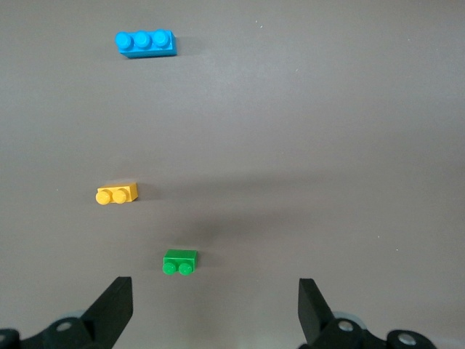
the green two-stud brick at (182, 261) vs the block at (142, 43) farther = green two-stud brick
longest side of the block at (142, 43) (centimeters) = 9.9
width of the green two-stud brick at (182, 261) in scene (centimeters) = 6.5
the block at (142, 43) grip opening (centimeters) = 4.5
